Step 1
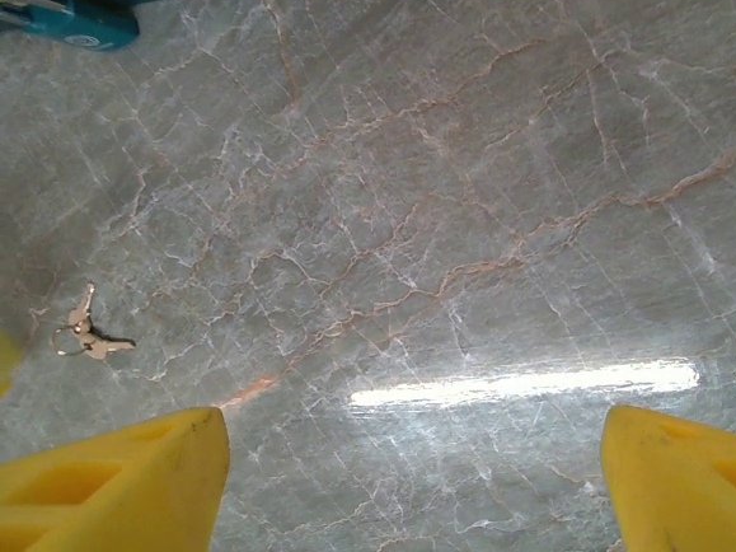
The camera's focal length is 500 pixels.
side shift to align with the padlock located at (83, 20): left by 0.11 meters
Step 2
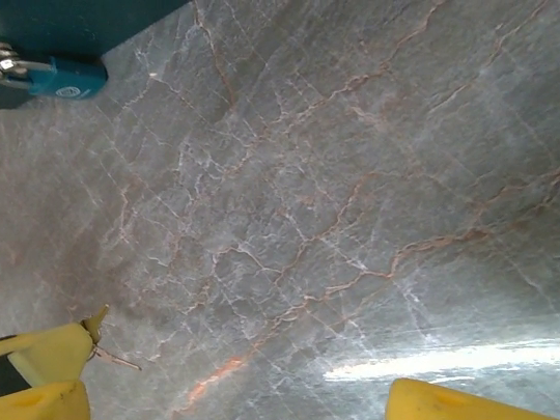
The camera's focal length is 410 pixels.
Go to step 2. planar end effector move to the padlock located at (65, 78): left by 0.07 meters, then up by 0.06 meters
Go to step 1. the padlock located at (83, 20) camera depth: 0.16 meters
